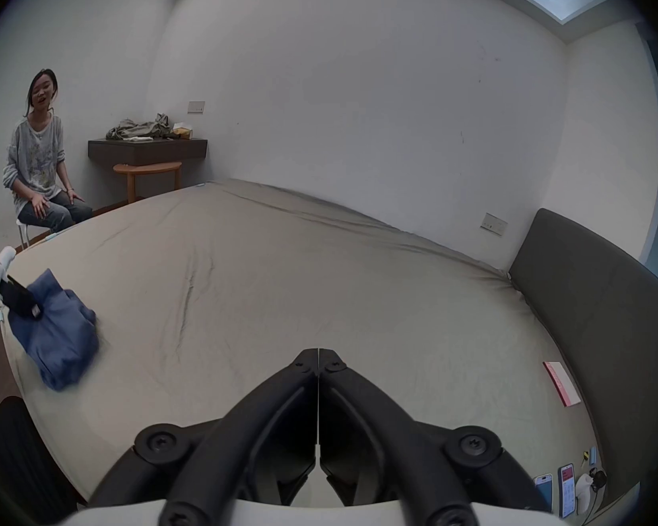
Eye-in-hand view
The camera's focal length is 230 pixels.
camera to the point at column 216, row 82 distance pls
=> Seen from the camera, the point at column 216, row 82 lies at a depth of 112.5 cm.
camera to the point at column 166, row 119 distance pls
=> Seen from the camera, the point at column 166, row 119 lies at a depth of 120.5 cm.
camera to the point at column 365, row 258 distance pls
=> Seen from the camera, the point at column 365, row 258 lies at a depth of 84.4 cm.
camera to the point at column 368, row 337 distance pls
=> Seen from the camera, the point at column 368, row 337 lies at a depth of 50.0 cm.
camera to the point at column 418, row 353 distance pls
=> Seen from the camera, the point at column 418, row 353 lies at a depth of 48.3 cm.
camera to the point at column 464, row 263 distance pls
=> Seen from the camera, the point at column 464, row 263 lies at a depth of 112.7 cm.
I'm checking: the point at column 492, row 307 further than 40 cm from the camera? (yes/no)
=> Yes
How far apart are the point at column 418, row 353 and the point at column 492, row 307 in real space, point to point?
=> The distance of the point at column 418, row 353 from the point at column 492, row 307 is about 55.4 cm.
